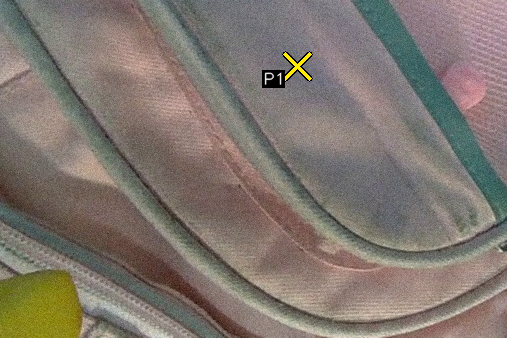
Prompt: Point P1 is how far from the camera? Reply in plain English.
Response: Its depth is about 0.130 metres.

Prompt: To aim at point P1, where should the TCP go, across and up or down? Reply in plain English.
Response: 0.008 metres left and 0.025 metres up in the gripper's own frame.

